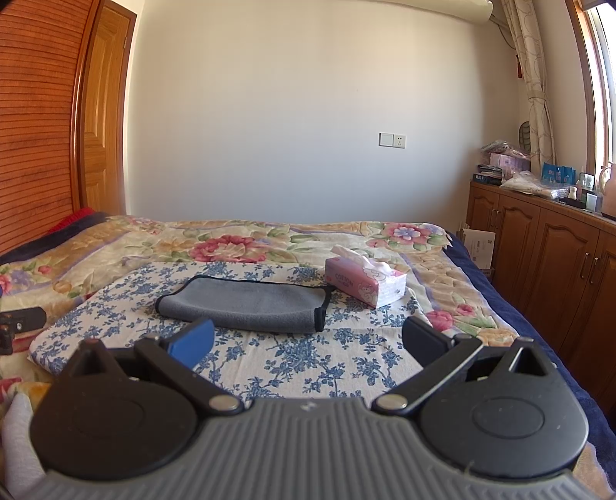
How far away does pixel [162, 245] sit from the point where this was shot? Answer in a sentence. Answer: From where the picture was taken, pixel [162, 245] is about 0.92 meters away.
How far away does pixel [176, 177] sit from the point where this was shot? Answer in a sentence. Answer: From where the picture was taken, pixel [176, 177] is about 1.88 meters away.
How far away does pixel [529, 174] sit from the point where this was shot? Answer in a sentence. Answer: From where the picture was taken, pixel [529, 174] is about 1.25 meters away.
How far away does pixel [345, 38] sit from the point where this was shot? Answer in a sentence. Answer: From where the picture was taken, pixel [345, 38] is about 1.48 meters away.
